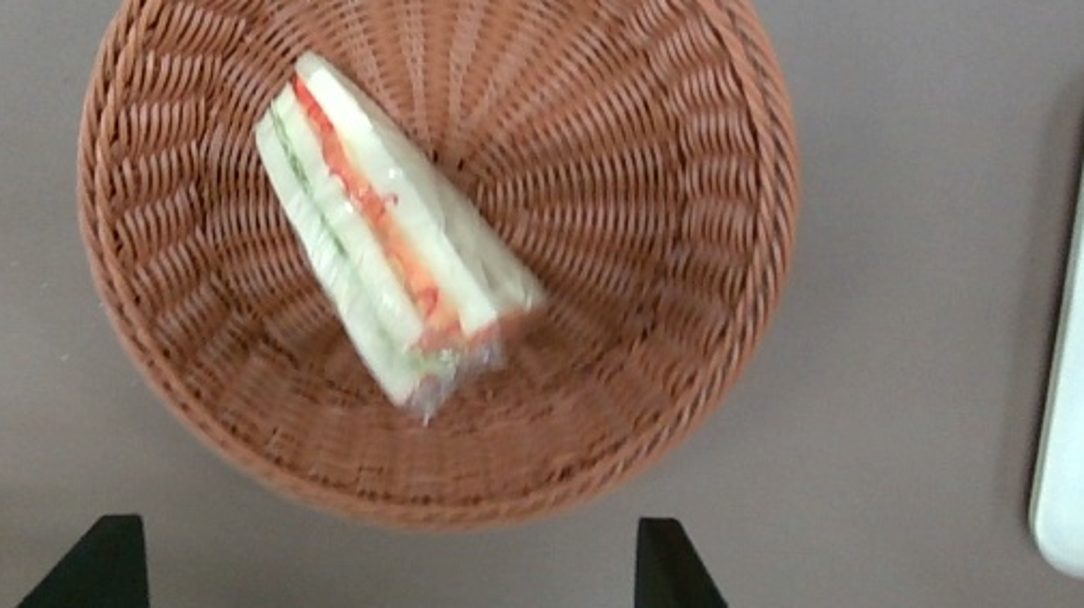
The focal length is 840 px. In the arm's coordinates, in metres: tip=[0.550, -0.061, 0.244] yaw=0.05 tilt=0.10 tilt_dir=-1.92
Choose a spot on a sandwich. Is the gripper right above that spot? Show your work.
Sandwich: at (390, 241)
Going straight down, the gripper lands at: (434, 330)
Gap right in the image: about -0.016 m
Gap up in the image: about 0.024 m
Image right, in the arm's axes = (cos(yaw), sin(yaw)) = (cos(0.05), sin(0.05)) = (0.999, 0.050)
Image up, in the arm's axes = (-sin(yaw), cos(yaw)) = (-0.050, 0.999)
Move = gap right * image right + gap up * image up = -0.016 * (0.999, 0.050) + 0.024 * (-0.050, 0.999) = (-0.017, 0.023) m
New position = tip + move = (0.550, -0.061) + (-0.017, 0.023) = (0.533, -0.038) m
Length of the move = sqrt((-0.017)^2 + 0.023^2) = 0.029 m
Lined up (within 0.02 m)? 0.029 >= 0.02, so no
